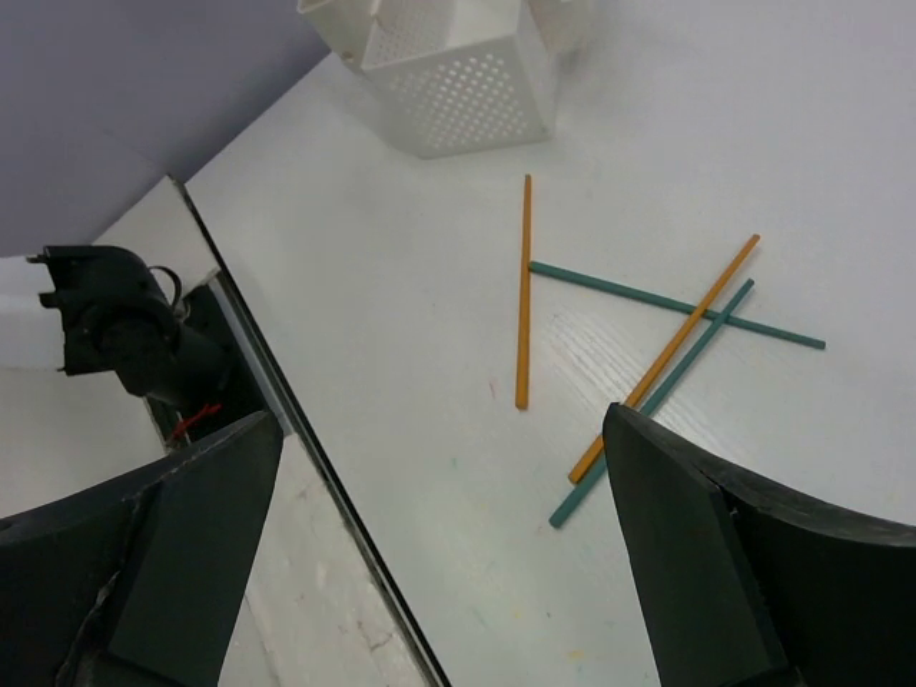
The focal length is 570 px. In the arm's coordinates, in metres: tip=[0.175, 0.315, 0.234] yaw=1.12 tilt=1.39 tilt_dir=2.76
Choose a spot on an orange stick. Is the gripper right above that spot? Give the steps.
Orange stick: pixel (587, 461)
Going straight down, the gripper lands at: (591, 544)
Gap right in the image ≈ 0.005 m
Gap up in the image ≈ 0.046 m
Image right, in the arm's axes = (cos(yaw), sin(yaw)) = (cos(1.12), sin(1.12)) = (0.436, 0.900)
Image up, in the arm's axes = (-sin(yaw), cos(yaw)) = (-0.900, 0.436)
Move = gap right × image right + gap up × image up = 0.005 × (0.436, 0.900) + 0.046 × (-0.900, 0.436) = (-0.039, 0.025) m
Target = tip + move = (0.175, 0.315) + (-0.039, 0.025) = (0.136, 0.340) m
Length of the move = √((-0.039)² + 0.025²) = 0.046 m
Lined up (within 0.02 m)? 0.046 ≥ 0.02, so no
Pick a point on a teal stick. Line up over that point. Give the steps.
Teal stick: pixel (666, 387)
Going straight down, the gripper lands at: (591, 544)
Gap right in the image ≈ 0.055 m
Gap up in the image ≈ 0.083 m
Image right, in the arm's axes = (cos(yaw), sin(yaw)) = (cos(1.12), sin(1.12)) = (0.436, 0.900)
Image up, in the arm's axes = (-sin(yaw), cos(yaw)) = (-0.900, 0.436)
Move = gap right × image right + gap up × image up = 0.055 × (0.436, 0.900) + 0.083 × (-0.900, 0.436) = (-0.051, 0.086) m
Target = tip + move = (0.175, 0.315) + (-0.051, 0.086) = (0.124, 0.401) m
Length of the move = √((-0.051)² + 0.086²) = 0.100 m
Lined up already (within 0.02 m)? 0.100 ≥ 0.02, so no
